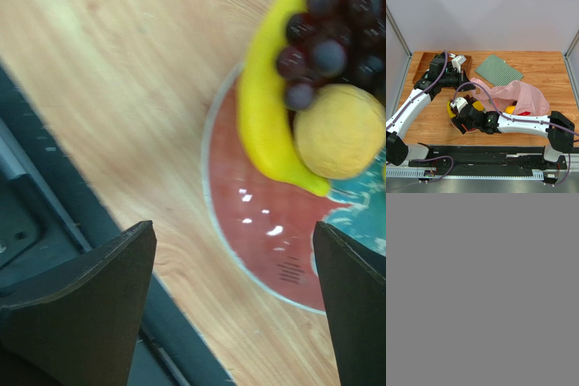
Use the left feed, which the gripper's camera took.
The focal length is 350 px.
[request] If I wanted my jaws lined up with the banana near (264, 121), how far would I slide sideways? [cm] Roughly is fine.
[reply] Roughly 2 cm to the right for the banana near (264, 121).
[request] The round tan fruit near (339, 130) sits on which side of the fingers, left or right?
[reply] The answer is right.
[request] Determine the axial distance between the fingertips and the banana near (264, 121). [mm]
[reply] That'd be 95 mm.
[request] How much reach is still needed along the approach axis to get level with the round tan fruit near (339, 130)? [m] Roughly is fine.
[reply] 0.08 m in the pointing direction.
